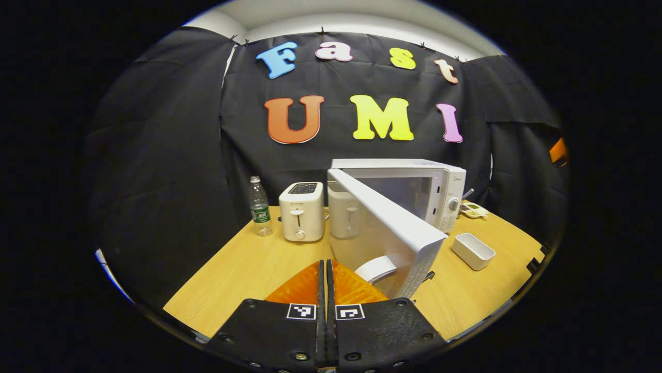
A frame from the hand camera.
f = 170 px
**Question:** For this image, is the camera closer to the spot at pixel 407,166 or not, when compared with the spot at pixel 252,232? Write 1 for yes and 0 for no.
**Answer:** 1

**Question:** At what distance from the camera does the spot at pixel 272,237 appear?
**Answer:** Approximately 18.9 inches.

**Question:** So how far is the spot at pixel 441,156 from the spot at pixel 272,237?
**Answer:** Somewhere around 39.7 inches.

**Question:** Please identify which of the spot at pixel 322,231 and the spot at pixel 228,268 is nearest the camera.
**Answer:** The spot at pixel 228,268.

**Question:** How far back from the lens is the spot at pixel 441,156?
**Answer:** Approximately 32.1 inches.

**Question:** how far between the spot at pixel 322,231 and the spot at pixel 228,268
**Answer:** It comes to 11.6 inches.

